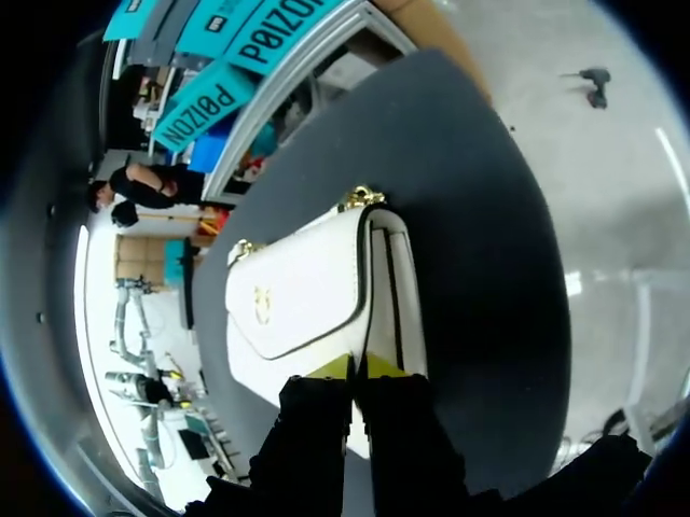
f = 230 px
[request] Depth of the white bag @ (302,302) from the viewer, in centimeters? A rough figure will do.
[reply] 12
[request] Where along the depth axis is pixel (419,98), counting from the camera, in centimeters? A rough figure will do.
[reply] 13
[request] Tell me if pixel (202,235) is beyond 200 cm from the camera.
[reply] yes
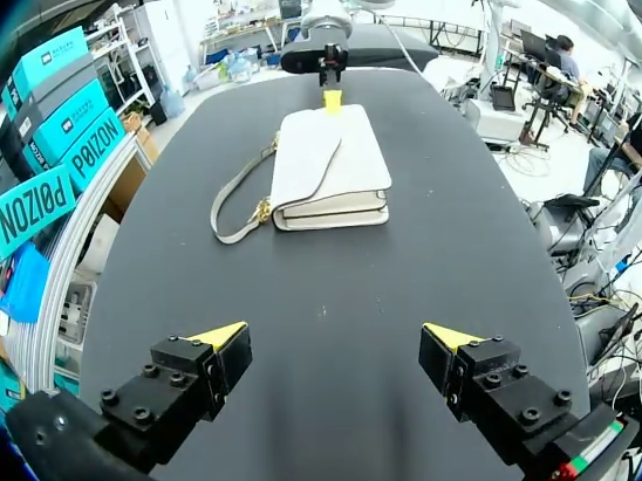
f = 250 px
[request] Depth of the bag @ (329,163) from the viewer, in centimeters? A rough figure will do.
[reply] 29
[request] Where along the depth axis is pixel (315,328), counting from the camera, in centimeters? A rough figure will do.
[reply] 23
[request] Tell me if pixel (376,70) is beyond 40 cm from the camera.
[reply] yes
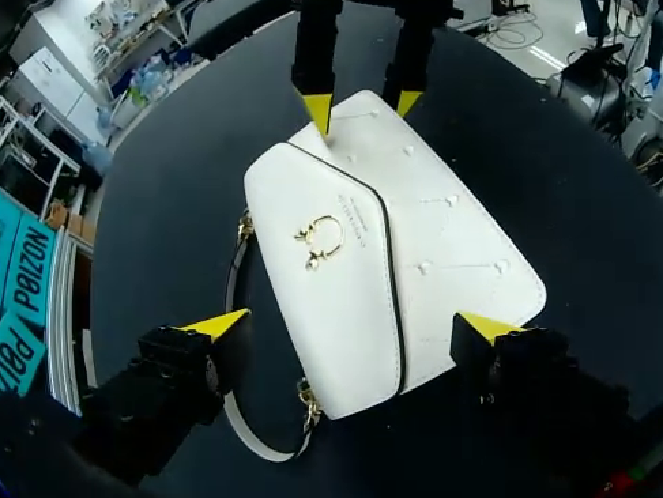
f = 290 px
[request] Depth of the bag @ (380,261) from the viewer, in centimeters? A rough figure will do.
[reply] 16
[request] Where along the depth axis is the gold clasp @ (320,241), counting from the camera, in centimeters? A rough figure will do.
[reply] 18
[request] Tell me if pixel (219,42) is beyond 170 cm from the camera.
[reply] no
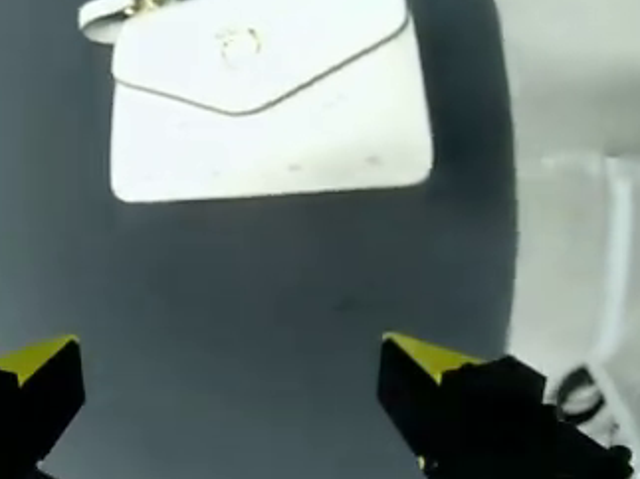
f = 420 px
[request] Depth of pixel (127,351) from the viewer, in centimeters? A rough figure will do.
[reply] 35
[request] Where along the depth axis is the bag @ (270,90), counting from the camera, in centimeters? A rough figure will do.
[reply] 21
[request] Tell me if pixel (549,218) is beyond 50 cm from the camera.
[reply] no
